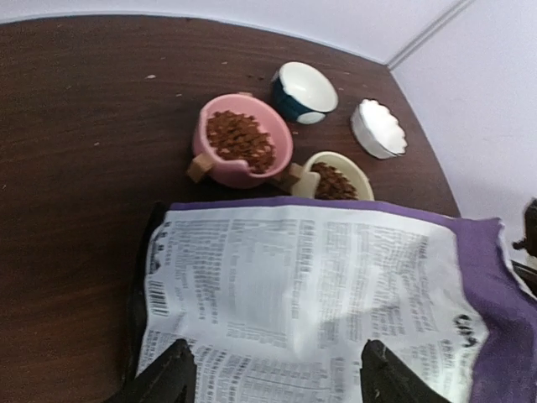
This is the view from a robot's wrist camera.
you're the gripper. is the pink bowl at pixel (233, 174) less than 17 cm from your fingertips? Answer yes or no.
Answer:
no
